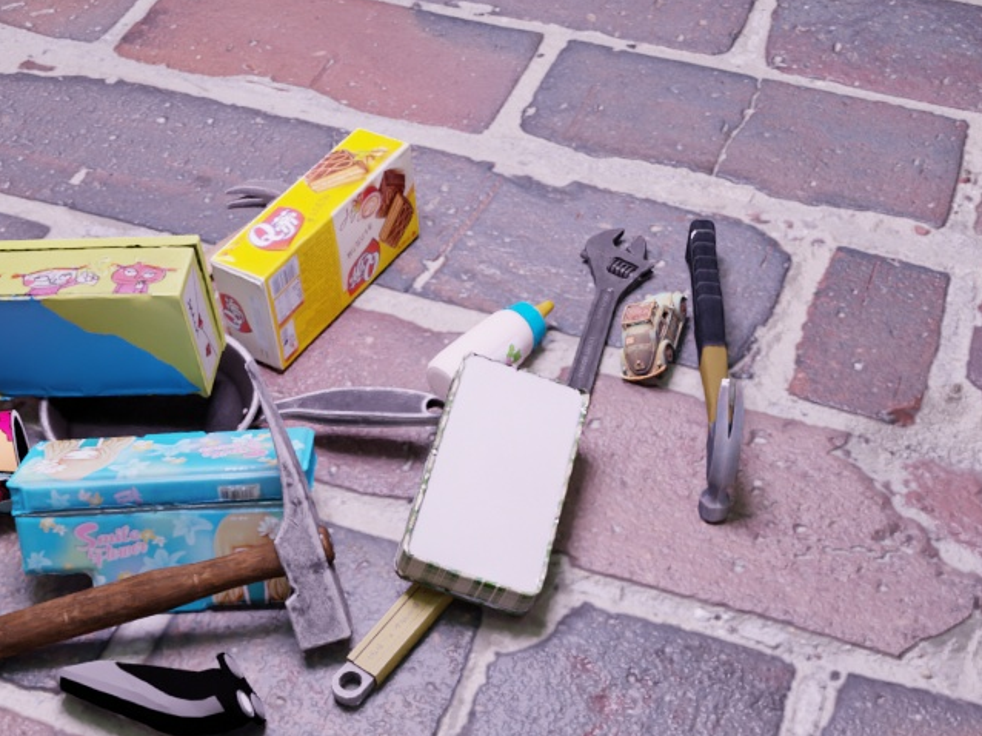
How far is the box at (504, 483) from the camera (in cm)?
112.3
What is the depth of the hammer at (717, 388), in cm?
123.7
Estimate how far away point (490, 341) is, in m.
1.237
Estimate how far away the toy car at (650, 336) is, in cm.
127.4
